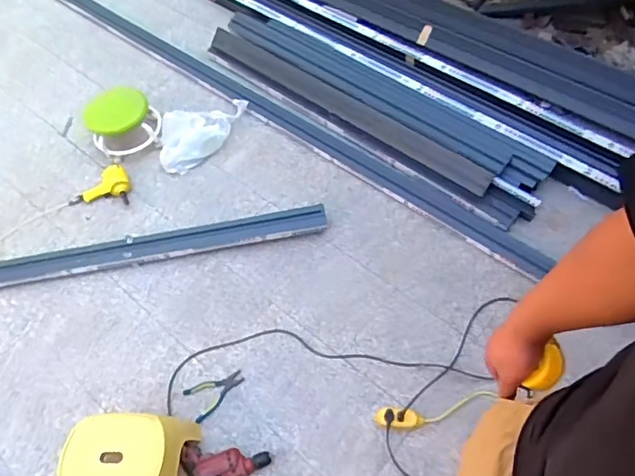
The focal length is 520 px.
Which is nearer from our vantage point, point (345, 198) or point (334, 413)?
point (334, 413)

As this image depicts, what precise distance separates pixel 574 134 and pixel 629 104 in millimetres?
335

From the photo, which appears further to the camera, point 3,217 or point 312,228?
point 3,217

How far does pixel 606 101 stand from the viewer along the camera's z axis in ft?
6.851

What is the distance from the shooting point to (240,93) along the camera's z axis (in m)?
2.371

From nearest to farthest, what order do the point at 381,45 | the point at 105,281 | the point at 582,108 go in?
1. the point at 105,281
2. the point at 582,108
3. the point at 381,45

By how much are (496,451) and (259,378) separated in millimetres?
1051

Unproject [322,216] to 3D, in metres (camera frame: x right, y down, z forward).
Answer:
(0.017, -0.078, 1.835)

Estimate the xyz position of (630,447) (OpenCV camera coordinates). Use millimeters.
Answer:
(181, 121, 297)

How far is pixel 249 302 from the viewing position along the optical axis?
1.749 meters

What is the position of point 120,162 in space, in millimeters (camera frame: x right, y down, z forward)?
(-831, -318, 2185)

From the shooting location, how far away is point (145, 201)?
6.778ft

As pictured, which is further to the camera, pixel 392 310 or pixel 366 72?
pixel 366 72

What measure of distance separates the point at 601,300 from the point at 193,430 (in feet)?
4.146

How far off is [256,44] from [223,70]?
206 millimetres

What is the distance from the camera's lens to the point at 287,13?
8.888ft

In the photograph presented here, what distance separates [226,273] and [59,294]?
618 millimetres

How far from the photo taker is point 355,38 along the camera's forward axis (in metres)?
2.410

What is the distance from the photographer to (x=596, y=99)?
6.863ft

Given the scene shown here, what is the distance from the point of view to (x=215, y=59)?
2515 mm

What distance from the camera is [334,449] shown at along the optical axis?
1.464 m

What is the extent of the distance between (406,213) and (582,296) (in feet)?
4.489

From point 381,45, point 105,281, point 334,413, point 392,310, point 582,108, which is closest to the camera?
point 334,413
